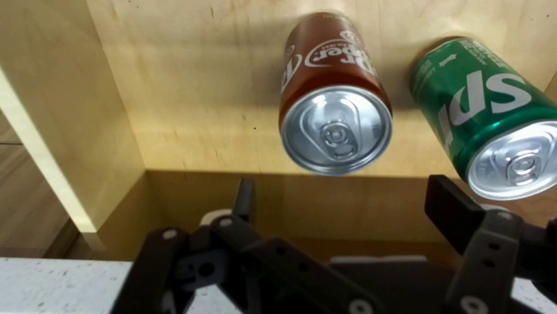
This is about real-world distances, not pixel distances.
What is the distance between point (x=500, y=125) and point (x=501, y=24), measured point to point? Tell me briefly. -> Point (x=500, y=125) and point (x=501, y=24) are 10.8 centimetres apart.
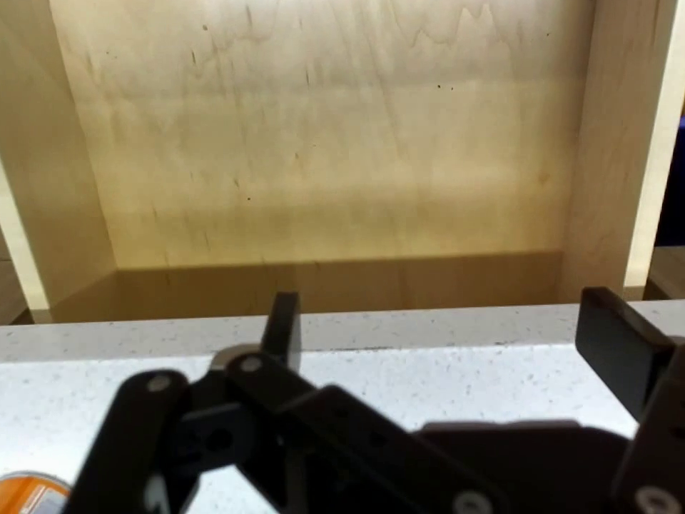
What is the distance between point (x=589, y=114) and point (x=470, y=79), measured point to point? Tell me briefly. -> Point (x=589, y=114) and point (x=470, y=79) are 8.0 centimetres apart.
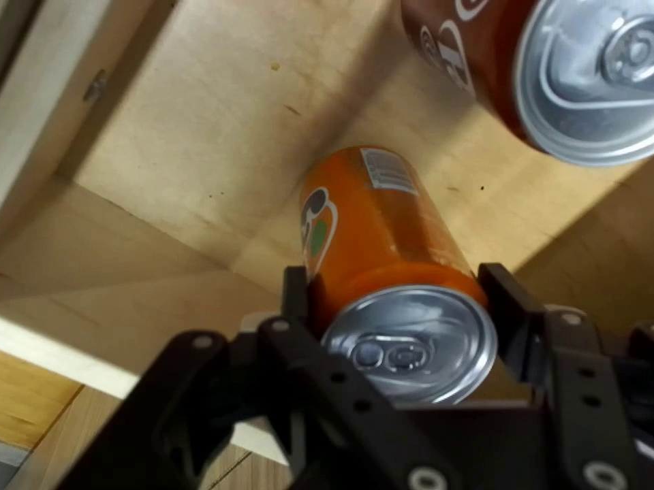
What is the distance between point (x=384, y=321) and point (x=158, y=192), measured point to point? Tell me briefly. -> Point (x=384, y=321) and point (x=158, y=192) are 13.7 centimetres apart.
